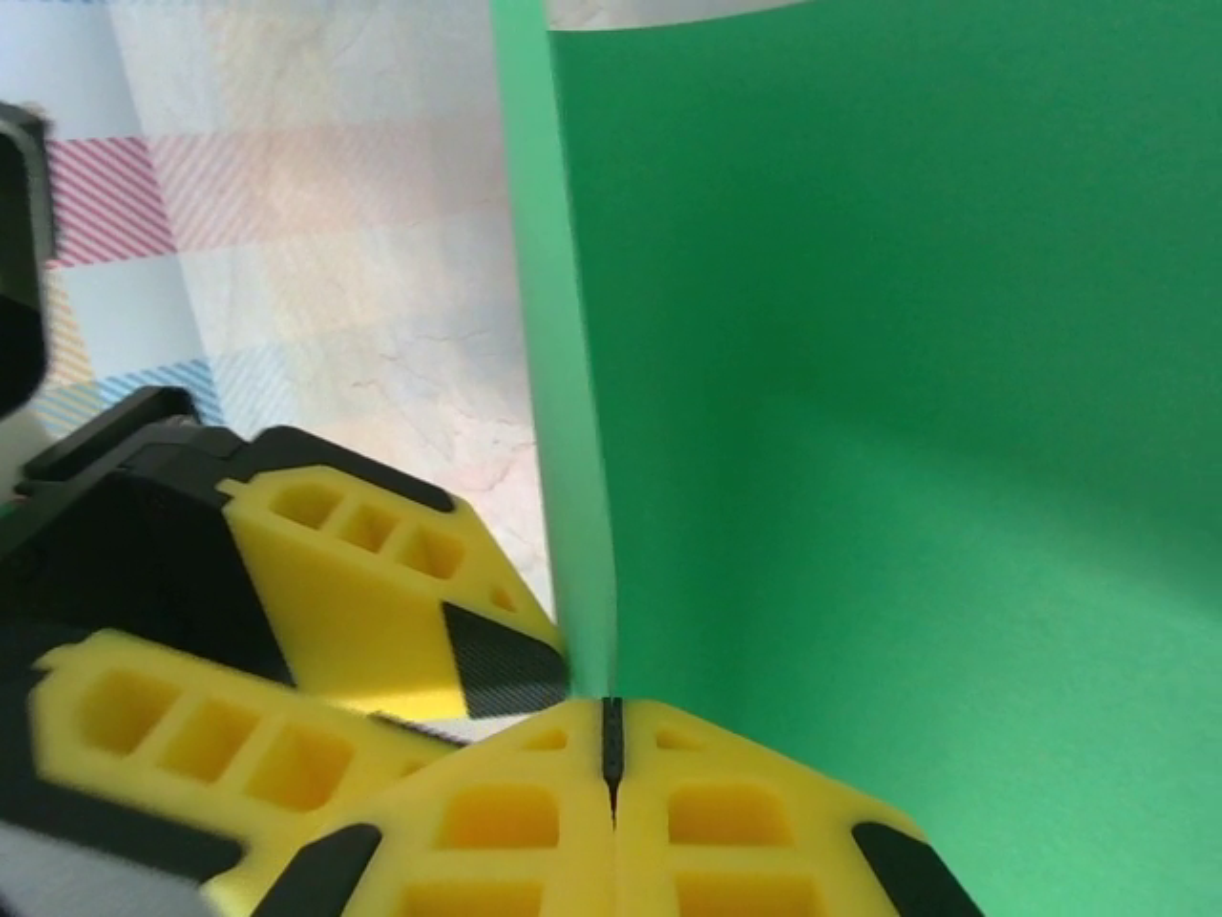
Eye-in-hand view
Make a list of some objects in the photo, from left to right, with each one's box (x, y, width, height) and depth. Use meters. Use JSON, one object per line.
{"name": "black plastic part", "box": [0, 671, 242, 214], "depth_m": 0.083}
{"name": "checkered tablecloth", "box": [0, 0, 548, 600], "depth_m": 0.314}
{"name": "black plastic part", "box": [23, 386, 177, 95], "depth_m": 0.145}
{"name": "black plastic part", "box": [443, 602, 124, 116], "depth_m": 0.130}
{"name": "green box", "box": [495, 0, 727, 917], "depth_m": 0.111}

